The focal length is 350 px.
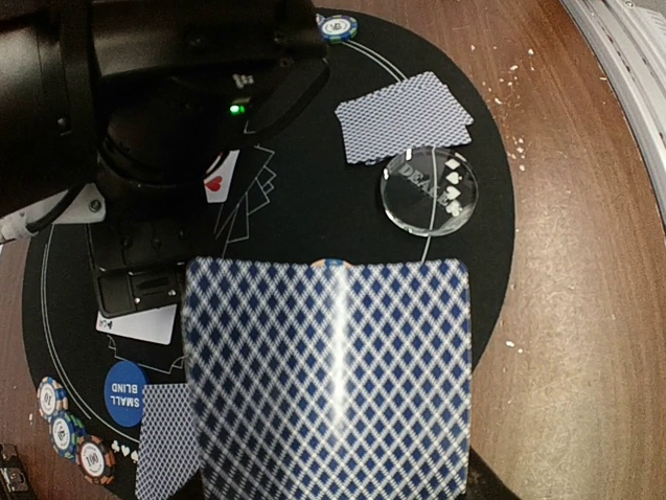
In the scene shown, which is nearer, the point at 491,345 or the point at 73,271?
the point at 491,345

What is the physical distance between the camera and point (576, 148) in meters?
0.201

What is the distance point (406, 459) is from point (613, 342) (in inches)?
6.93

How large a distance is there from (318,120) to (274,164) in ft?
0.157

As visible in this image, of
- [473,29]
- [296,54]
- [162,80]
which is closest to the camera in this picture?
[162,80]

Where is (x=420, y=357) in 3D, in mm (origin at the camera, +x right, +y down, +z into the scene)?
(17, 20, 63)

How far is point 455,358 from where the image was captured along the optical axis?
6.5 centimetres

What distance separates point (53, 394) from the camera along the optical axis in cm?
22.0

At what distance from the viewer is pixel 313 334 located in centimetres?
6.1

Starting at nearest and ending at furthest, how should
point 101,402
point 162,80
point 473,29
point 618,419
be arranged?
1. point 162,80
2. point 618,419
3. point 101,402
4. point 473,29

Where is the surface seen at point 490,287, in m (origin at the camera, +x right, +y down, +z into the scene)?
(0.088, 0.020, 0.183)

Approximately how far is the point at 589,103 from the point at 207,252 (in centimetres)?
29.4

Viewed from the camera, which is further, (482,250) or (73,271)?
(73,271)

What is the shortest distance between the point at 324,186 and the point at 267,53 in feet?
0.468

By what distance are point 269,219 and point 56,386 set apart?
0.239 metres

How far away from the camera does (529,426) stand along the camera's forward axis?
0.500 ft

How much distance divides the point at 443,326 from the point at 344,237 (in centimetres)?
15.1

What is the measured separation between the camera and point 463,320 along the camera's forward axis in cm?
6.7

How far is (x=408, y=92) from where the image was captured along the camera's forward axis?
0.244m

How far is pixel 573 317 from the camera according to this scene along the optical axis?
166 millimetres

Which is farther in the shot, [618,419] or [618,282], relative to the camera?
[618,282]

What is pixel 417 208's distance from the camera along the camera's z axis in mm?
205

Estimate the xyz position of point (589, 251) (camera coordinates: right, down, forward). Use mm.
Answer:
(156, 0, 176)
